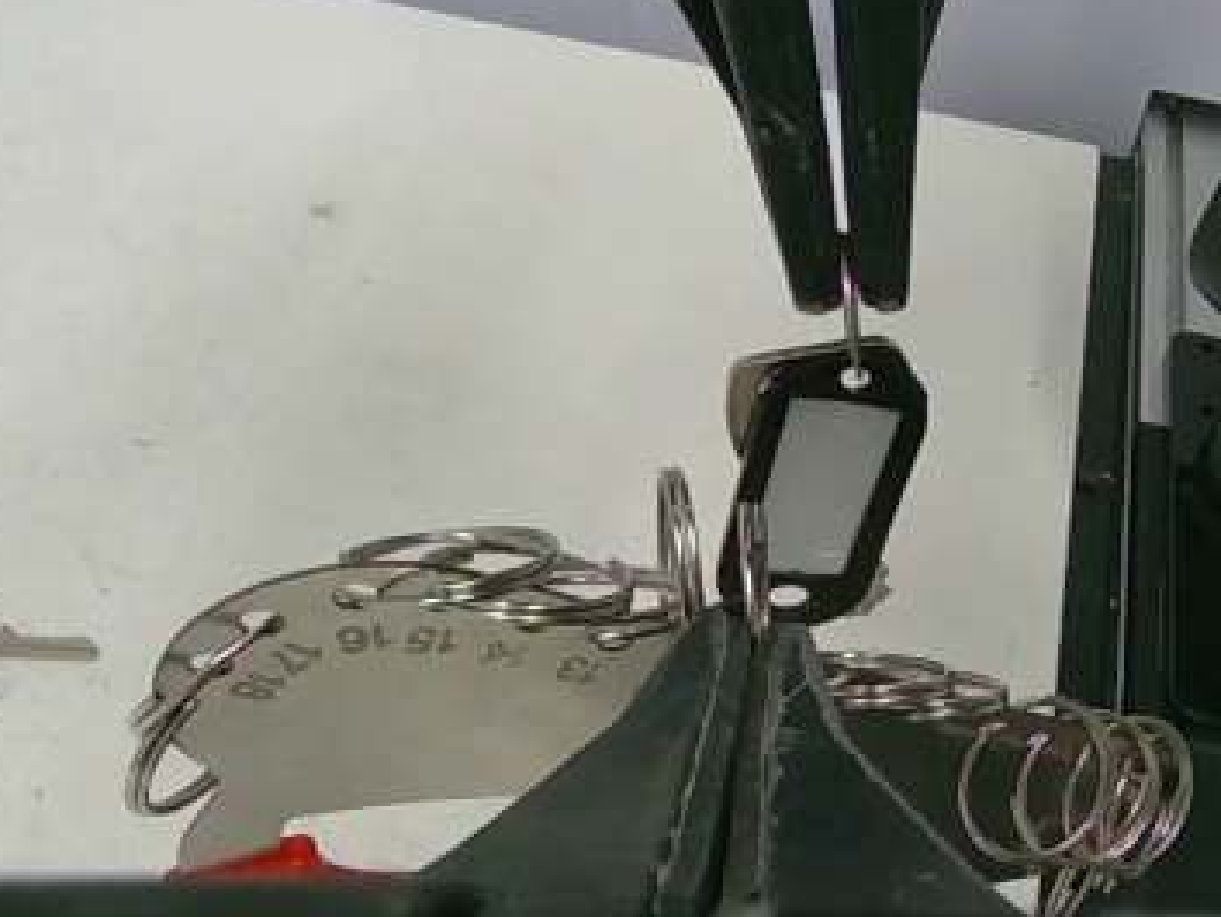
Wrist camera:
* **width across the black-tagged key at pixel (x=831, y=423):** 2.2 centimetres.
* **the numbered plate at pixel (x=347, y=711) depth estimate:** 16.2 centimetres.
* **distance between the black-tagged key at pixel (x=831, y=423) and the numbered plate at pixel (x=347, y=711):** 6.8 centimetres.
